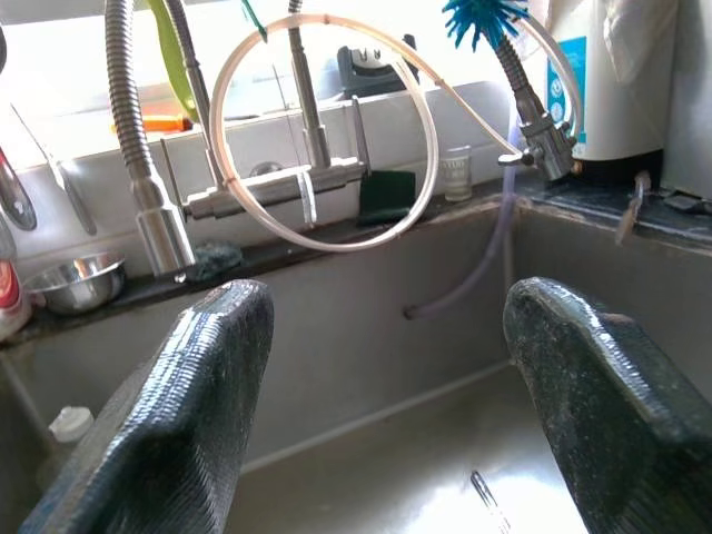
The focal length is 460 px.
* **point x=294, y=41 z-depth:** 40.8 cm
* **pixel of the sink:** x=445, y=446
* **measured distance point x=600, y=506 to point x=675, y=296:** 35.1 cm
